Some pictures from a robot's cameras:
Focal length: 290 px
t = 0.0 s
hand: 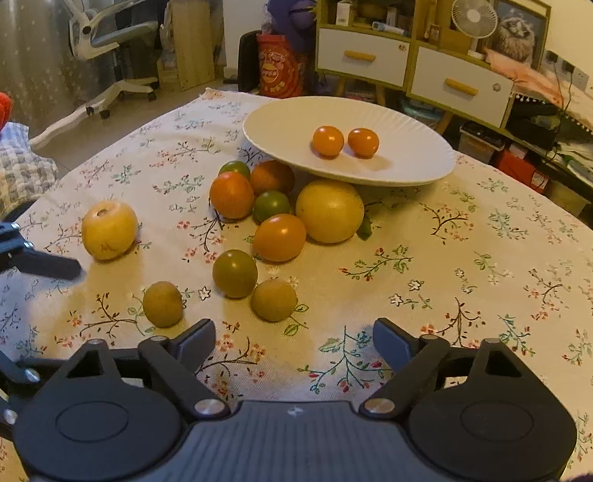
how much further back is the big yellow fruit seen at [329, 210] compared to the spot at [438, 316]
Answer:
32 mm
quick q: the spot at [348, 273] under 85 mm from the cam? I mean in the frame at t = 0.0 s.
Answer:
No
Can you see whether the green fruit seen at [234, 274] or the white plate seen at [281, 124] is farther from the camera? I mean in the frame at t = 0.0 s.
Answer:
The white plate
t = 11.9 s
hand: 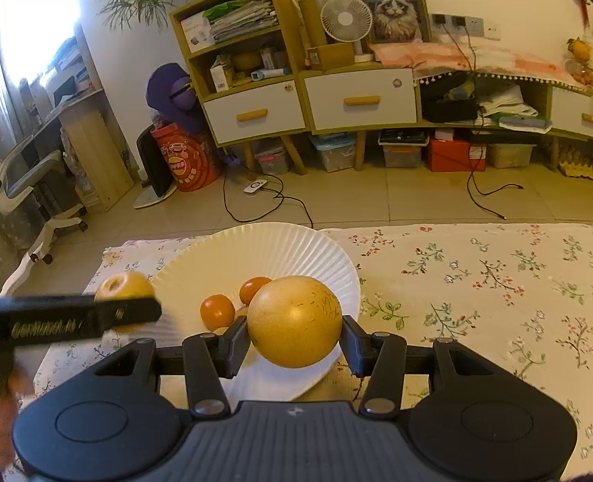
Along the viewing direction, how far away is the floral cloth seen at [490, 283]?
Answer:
222 mm
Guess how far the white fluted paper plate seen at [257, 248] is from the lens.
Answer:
299 mm
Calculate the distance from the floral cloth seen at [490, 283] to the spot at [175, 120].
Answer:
1219 mm
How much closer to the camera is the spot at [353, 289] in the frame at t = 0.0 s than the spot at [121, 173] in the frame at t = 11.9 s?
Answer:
1366 mm
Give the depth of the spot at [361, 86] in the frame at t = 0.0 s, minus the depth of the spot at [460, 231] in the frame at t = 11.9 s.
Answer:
764 mm
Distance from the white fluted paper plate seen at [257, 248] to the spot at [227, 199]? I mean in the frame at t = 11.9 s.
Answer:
883 mm
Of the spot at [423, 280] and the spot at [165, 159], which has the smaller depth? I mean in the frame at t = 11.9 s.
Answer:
The spot at [423, 280]
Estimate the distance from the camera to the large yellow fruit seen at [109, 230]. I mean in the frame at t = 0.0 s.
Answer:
178 mm
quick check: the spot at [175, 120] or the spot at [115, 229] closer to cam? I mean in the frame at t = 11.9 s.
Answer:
The spot at [175, 120]
